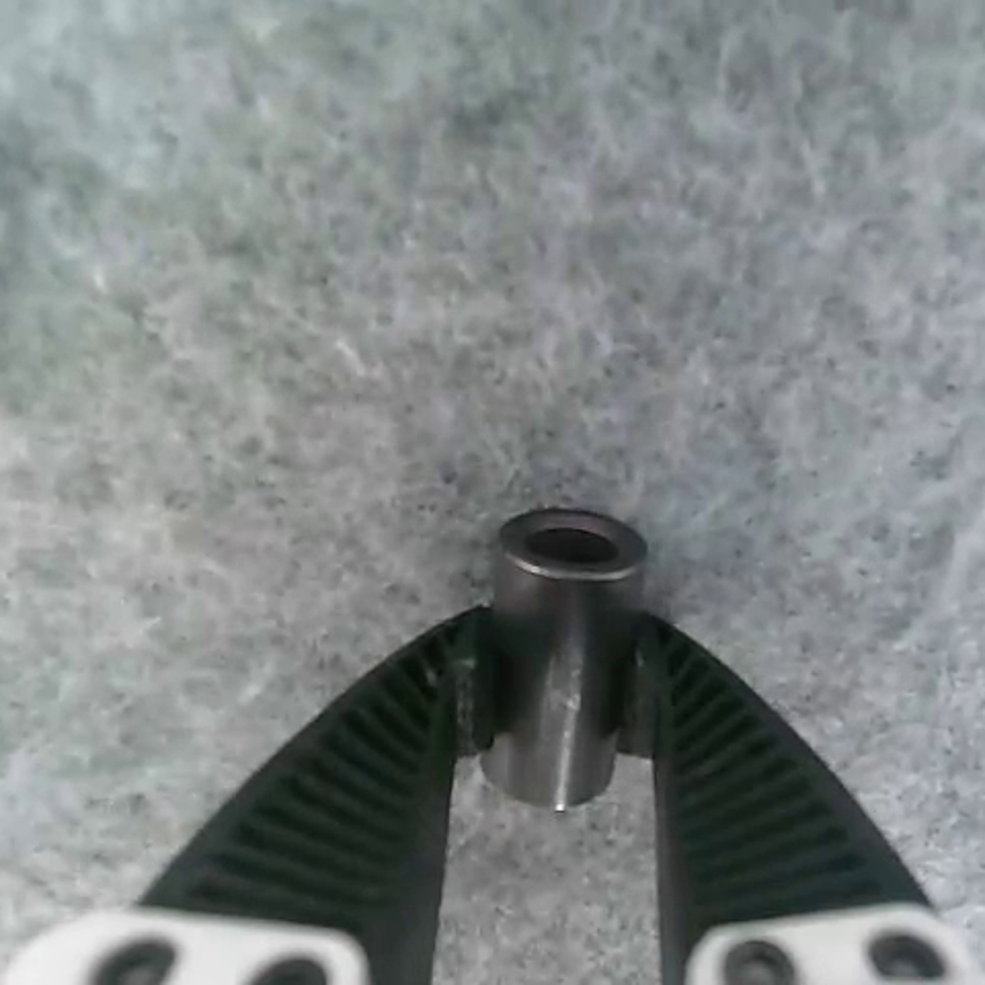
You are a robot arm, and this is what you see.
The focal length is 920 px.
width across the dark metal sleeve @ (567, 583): 17 mm
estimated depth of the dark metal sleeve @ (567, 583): 109 mm
